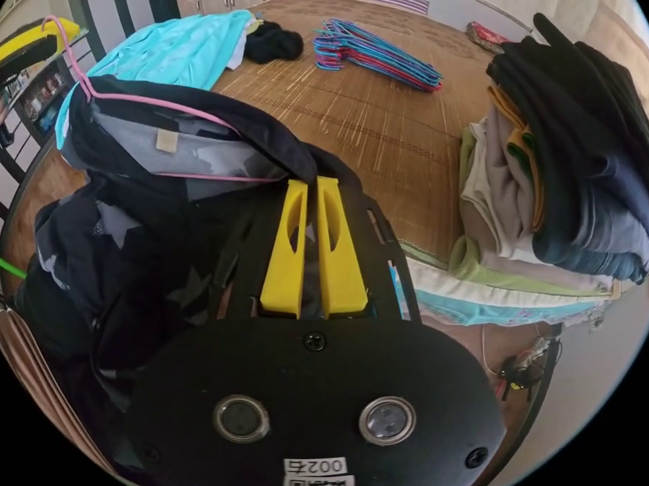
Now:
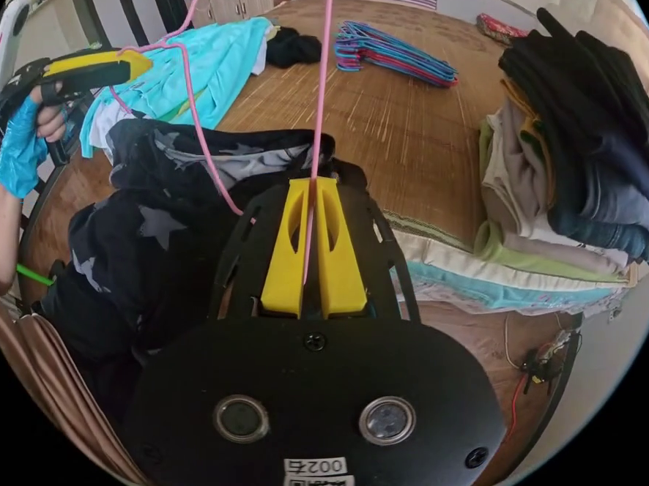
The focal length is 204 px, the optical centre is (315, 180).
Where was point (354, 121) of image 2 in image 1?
[328, 123]
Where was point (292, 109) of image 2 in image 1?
[263, 107]
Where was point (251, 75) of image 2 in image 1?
[226, 70]
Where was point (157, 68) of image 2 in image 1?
[133, 58]
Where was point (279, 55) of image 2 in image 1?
[257, 50]
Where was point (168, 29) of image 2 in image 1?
[156, 19]
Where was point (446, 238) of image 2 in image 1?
[418, 254]
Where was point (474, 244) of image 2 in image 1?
[449, 260]
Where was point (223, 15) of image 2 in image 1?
[211, 7]
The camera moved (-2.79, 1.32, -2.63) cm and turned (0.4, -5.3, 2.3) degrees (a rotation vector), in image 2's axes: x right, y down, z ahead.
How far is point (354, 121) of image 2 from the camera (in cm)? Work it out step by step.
Same point in image 1: (328, 123)
Lens distortion: small
With the camera's turn undone = (328, 123) rotated by (-0.4, 5.3, -2.3) degrees = (345, 123)
Parallax in x = 345 - 354 = -9 px, too small to triangulate
Depth: about 45.0 cm
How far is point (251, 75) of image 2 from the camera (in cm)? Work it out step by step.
Same point in image 1: (226, 70)
Lens distortion: too large to triangulate
Depth: about 60.4 cm
